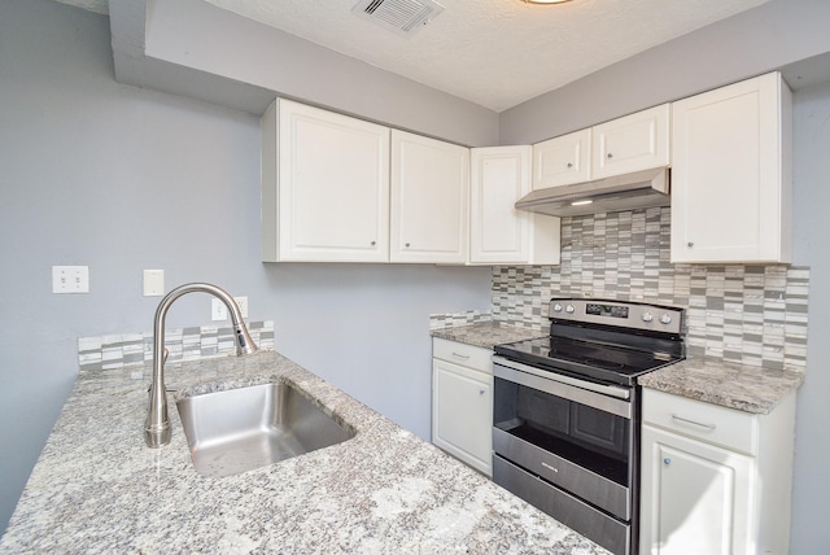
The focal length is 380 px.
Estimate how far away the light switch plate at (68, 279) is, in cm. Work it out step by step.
Edge pixels: (52, 279), (89, 279)
True span ≈ 14.6 cm
Span in the image = 89 - 52 = 37 px
Depth = focal length · true span / span in the image = 380 · 14.6 / 37 = 149.9 cm
